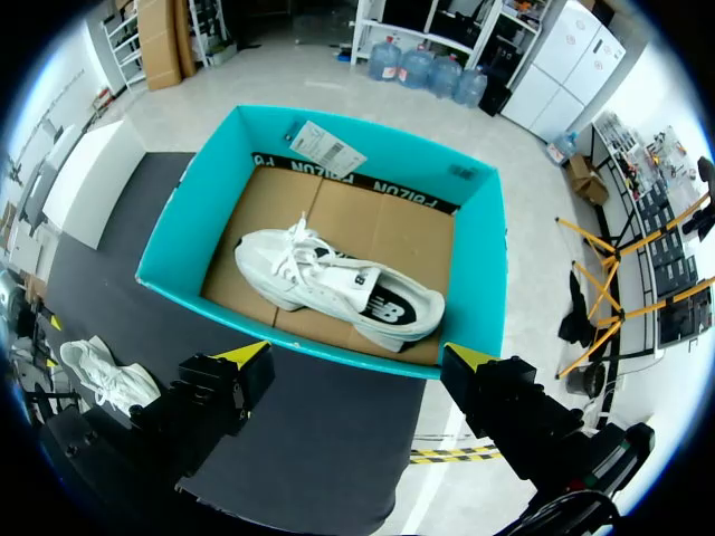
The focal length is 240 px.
1. What distance separates the surface at (295, 213) from the camera?
[a] 15.1 in [b] 7.0 in
[a] 15.1 in
2. Tell me how far it is between the surface at (384, 400) and the surface at (486, 193).
[a] 13.4 in [b] 20.5 in
[a] 13.4 in
3. Work out how far the surface at (410, 237) is from the camera's viewpoint.
[a] 59.8 in [b] 7.9 in [c] 15.5 in [d] 30.4 in
[c] 15.5 in
4. 30 in: is the surface at (486, 193) farther than that from the camera?
[a] No [b] Yes
[a] No
